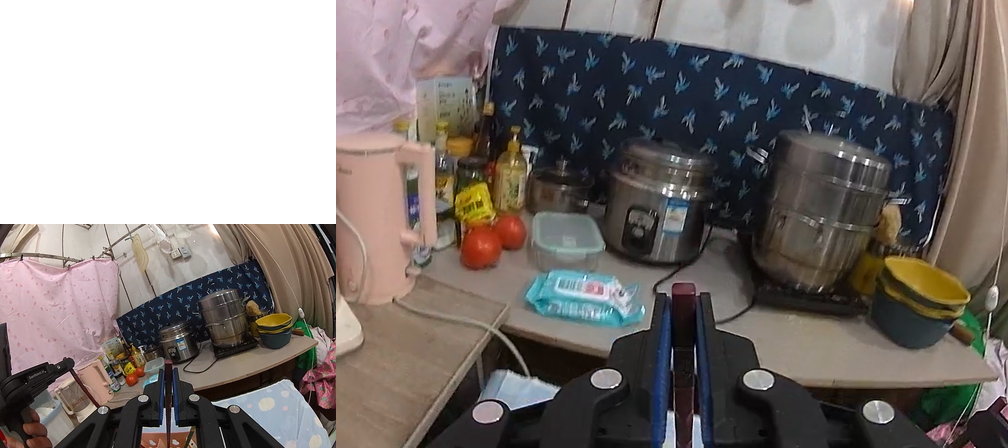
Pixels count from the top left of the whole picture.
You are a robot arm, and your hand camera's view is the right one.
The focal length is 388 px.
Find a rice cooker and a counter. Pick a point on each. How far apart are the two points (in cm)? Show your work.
Rice cooker: at (660, 206), depth ≈ 82.4 cm
Counter: at (808, 335), depth ≈ 72.1 cm
Difference in the image plane ≈ 39.8 cm
Depth difference = 82.4 − 72.1 = 10.3 cm
Straight-line distance = √(difference in the image plane² + depth difference²) = √(39.8² + 10.3²) = 41.1 cm
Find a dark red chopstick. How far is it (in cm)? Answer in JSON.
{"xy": [684, 399], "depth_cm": 11.1}
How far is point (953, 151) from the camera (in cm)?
98.7
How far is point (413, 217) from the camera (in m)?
0.506
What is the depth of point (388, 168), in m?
0.425
